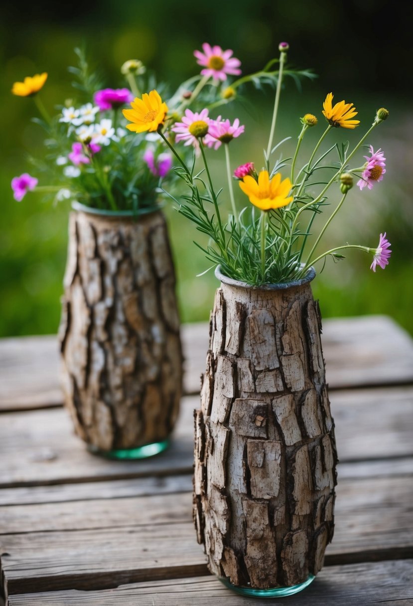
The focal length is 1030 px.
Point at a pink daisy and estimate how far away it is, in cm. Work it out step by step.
Pixel: (217, 62)
Opposite edges: (194, 51), (240, 73)
Span in pixels = √((240 − 194)² + (73 − 51)²) = 51 px
Physical span ≈ 4.9 cm
Depth = focal length × physical span / span in pixels = 1030 × 4.9 / 51 = 99.0 cm
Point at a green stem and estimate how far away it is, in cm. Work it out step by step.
Pixel: (332, 178)
Opposite edges: (291, 232), (376, 123)
Span in pixels = √((376 − 291)² + (232 − 123)²) = 138 px
Physical span ≈ 10.6 cm
Depth = focal length × physical span / span in pixels = 1030 × 10.6 / 138 = 79.1 cm
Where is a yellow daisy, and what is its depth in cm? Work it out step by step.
Pixel: (267, 190)
Opposite edges: (239, 185), (292, 196)
Span in pixels = √((292 − 239)² + (196 − 185)²) = 54 px
Physical span ≈ 3.9 cm
Depth = focal length × physical span / span in pixels = 1030 × 3.9 / 54 = 74.4 cm
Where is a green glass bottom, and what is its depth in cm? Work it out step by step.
Pixel: (268, 591)
Opposite edges: (226, 586), (312, 581)
Span in pixels = √((312 − 226)² + (586 − 581)²) = 86 px
Physical span ≈ 7.3 cm
Depth = focal length × physical span / span in pixels = 1030 × 7.3 / 86 = 87.4 cm
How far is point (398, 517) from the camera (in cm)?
98.8
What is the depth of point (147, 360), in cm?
107.1
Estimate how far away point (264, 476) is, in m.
0.84
